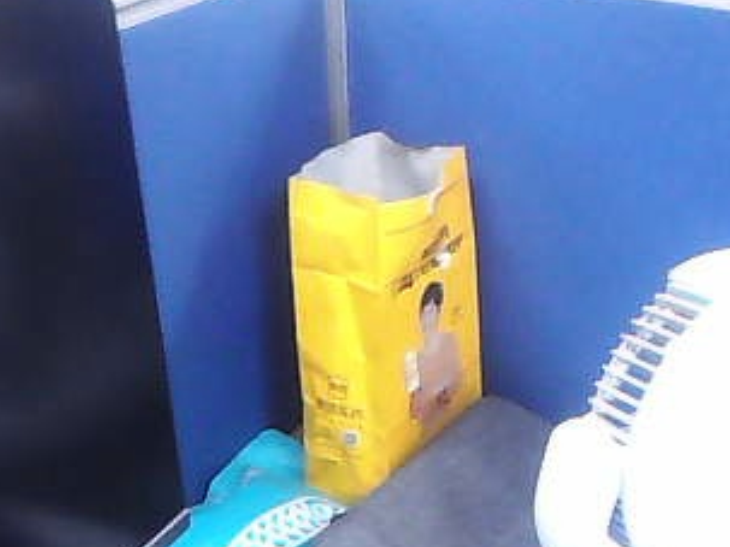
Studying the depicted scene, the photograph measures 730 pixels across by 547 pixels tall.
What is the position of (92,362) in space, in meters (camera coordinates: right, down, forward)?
(-0.147, 0.048, 0.591)

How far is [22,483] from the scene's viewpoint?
0.563 meters

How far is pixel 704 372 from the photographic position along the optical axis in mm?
542

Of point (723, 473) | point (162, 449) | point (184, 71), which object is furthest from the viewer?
point (184, 71)

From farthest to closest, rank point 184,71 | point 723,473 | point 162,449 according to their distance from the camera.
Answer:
point 184,71, point 162,449, point 723,473

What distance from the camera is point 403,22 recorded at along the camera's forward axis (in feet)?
2.913

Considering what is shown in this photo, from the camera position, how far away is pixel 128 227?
1.943ft

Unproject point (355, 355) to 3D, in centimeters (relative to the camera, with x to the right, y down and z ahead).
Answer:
(-0.8, 6.4, 84.7)

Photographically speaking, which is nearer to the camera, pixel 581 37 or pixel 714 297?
pixel 714 297

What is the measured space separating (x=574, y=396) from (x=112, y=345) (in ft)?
1.503

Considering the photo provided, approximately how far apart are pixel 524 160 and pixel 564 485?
0.341m

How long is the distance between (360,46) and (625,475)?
1.567 ft

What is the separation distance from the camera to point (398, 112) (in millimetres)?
923

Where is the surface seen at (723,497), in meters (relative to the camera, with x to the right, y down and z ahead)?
(0.174, 0.108, 0.519)

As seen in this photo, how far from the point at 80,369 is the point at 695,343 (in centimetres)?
32.1

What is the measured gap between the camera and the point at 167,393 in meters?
0.655

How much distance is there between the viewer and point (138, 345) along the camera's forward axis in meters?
0.622

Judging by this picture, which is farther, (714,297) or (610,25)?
(610,25)

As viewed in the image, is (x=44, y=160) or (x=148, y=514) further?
(x=148, y=514)

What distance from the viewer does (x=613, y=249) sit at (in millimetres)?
850

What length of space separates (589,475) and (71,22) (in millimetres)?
347

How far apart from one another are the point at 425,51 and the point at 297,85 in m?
0.107

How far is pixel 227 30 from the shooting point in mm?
823
